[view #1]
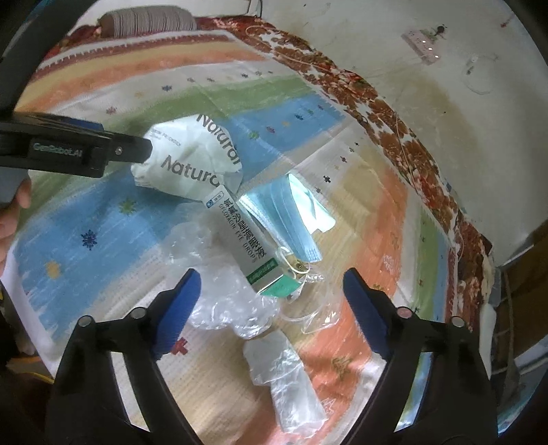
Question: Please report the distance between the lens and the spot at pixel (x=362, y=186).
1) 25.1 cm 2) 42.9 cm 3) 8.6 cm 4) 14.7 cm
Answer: 2)

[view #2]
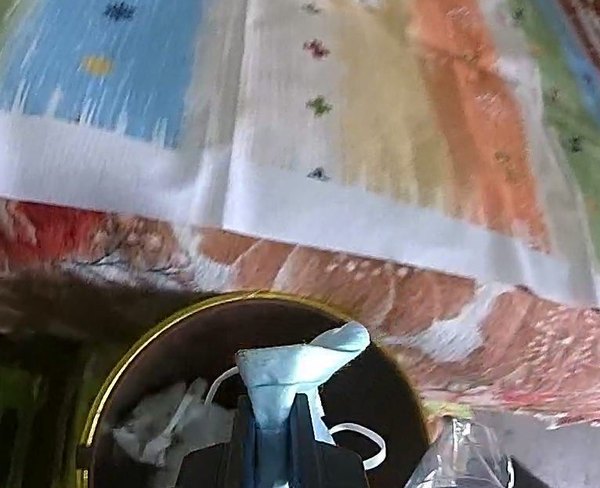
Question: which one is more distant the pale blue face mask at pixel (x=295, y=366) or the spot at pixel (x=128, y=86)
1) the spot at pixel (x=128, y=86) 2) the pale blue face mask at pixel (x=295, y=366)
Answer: 1)

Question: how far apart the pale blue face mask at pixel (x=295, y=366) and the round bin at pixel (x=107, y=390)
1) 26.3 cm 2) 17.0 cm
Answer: 2)

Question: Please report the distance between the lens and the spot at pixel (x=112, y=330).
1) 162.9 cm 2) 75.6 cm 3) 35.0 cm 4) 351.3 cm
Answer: 3)

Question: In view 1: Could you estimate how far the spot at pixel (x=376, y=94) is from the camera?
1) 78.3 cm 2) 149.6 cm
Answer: 1)

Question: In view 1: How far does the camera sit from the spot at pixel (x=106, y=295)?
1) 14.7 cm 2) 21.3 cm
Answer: 1)

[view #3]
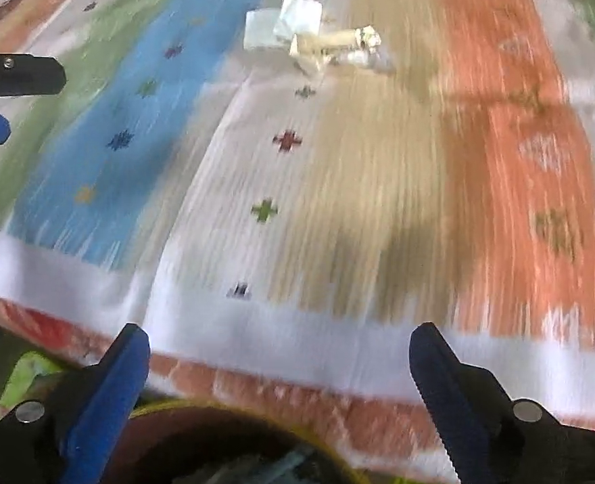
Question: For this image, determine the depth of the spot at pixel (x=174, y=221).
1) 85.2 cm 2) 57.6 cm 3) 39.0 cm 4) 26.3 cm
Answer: 4)

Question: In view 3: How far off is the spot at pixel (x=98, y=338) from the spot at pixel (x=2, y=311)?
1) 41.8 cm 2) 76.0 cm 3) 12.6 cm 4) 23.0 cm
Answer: 3)

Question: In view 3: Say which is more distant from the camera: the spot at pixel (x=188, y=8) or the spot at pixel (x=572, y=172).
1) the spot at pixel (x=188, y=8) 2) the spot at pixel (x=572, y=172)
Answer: 1)

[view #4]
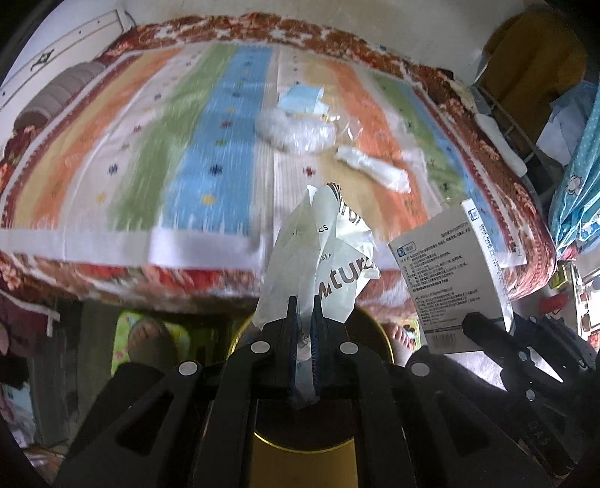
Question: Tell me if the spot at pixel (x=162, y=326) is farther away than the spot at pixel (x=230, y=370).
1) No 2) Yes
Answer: 2)

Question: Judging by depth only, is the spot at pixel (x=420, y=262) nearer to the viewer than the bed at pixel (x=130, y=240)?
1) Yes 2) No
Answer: 1)

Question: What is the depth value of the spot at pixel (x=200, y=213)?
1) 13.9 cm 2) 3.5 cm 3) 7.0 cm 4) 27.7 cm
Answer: 4)

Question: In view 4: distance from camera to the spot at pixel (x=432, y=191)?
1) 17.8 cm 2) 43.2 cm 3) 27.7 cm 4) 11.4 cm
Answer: 2)

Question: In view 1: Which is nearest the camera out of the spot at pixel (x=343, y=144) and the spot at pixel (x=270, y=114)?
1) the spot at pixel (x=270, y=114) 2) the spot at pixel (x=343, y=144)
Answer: 1)

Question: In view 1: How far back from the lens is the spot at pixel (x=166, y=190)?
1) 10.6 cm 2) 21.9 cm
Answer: 2)

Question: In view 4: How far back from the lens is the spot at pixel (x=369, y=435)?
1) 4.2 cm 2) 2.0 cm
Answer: 1)

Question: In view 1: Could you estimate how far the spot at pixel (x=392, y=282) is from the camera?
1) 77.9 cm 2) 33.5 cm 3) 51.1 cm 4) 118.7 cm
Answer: 2)

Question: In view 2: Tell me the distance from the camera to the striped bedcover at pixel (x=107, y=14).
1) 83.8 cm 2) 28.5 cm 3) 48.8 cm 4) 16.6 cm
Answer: 2)

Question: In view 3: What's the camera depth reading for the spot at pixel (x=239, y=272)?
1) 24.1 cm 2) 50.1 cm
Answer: 1)

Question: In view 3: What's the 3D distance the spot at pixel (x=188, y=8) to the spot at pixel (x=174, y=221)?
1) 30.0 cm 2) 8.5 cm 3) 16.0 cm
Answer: 1)

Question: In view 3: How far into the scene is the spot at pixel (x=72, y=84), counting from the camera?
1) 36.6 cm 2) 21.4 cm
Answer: 1)

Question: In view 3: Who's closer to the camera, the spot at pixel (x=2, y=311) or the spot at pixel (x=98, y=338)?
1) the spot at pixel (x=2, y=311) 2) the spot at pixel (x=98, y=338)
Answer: 2)

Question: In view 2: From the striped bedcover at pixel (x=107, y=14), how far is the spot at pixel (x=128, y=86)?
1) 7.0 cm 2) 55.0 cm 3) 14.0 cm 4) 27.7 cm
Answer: 1)

